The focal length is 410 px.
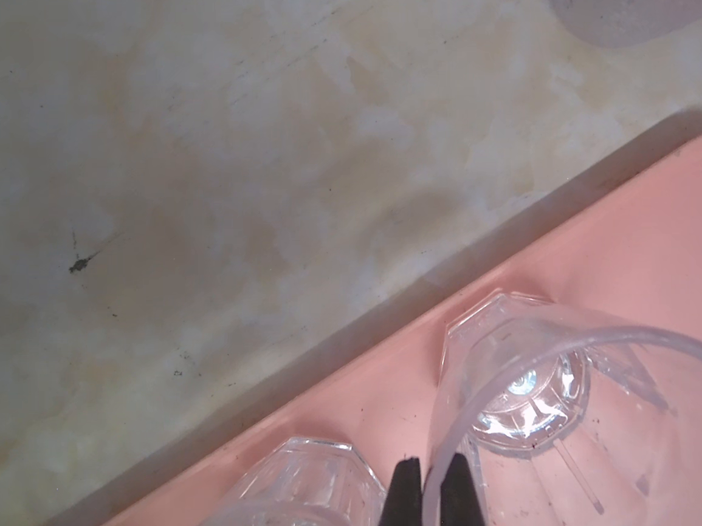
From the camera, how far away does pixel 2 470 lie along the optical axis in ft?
0.68

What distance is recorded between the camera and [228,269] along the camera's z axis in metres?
0.19

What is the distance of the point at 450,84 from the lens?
0.17 meters

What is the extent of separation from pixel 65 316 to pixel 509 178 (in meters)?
0.20

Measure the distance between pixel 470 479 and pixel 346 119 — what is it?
5.43 inches

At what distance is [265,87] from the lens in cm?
17.9

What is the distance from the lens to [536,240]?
0.497ft

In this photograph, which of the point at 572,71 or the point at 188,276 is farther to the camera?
the point at 188,276

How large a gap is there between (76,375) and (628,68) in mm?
266

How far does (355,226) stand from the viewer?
0.18 meters

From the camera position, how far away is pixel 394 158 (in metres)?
0.17

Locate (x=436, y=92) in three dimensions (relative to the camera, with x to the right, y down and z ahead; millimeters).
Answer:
(37, -68, 168)

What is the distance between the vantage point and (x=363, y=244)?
177mm

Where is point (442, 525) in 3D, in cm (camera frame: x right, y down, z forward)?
(1.6, 4.3, 7.1)

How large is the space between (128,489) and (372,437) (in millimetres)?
107

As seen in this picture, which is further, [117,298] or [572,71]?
[117,298]

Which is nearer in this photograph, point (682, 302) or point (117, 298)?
point (682, 302)

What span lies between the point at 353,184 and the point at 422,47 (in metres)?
0.06

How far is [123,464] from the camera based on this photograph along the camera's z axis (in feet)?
0.65

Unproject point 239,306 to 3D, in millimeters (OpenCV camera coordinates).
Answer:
(-45, 17, 186)

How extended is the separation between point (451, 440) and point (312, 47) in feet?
0.51
